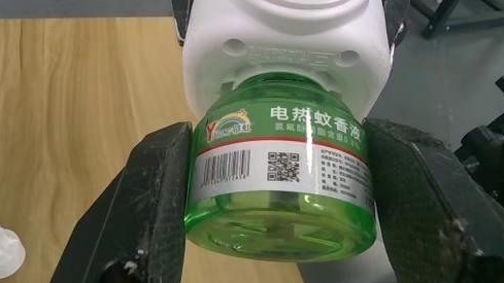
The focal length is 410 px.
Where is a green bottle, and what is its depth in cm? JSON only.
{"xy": [280, 182], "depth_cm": 7.4}
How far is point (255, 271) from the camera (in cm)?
28.0
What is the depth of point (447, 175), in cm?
6.6
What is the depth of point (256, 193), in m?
0.074
